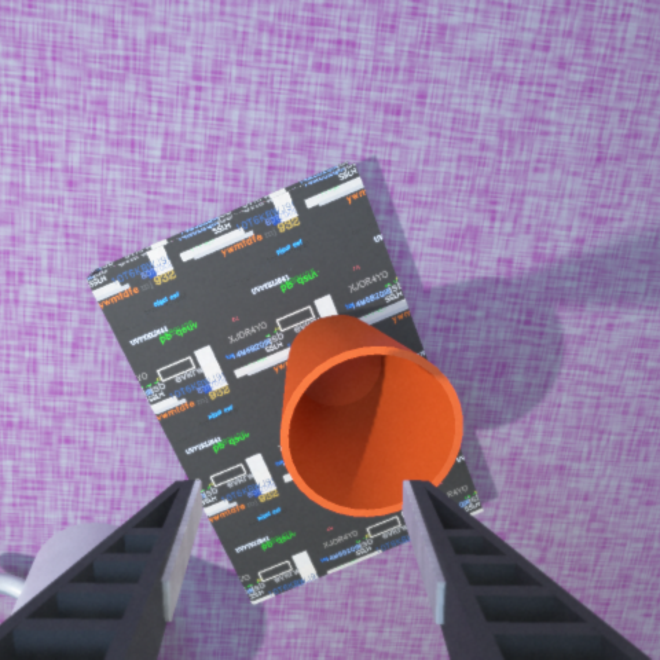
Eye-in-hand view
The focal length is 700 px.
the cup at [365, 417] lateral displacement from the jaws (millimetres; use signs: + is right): +31
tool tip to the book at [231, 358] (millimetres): 176
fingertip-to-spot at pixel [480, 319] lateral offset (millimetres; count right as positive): +94
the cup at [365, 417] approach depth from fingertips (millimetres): 161
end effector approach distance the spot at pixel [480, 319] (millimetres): 207
